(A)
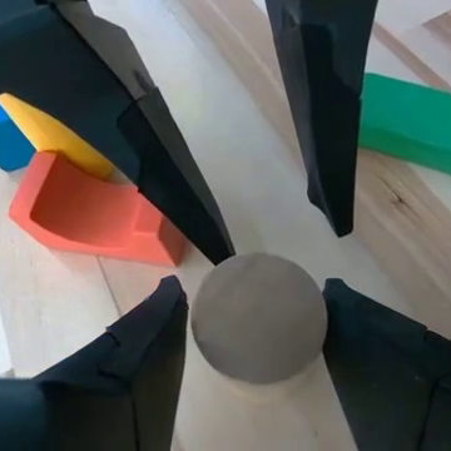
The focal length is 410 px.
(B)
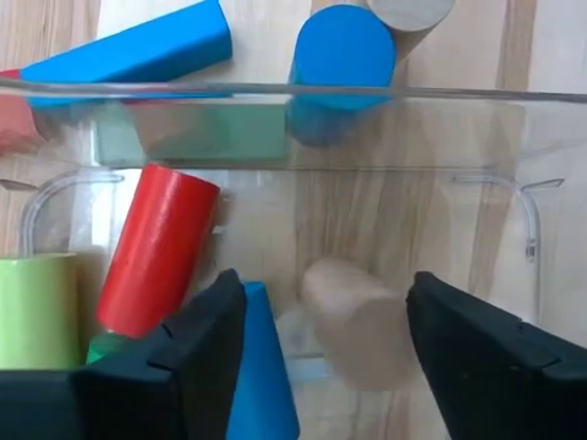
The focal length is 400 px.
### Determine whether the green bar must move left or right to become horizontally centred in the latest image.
right

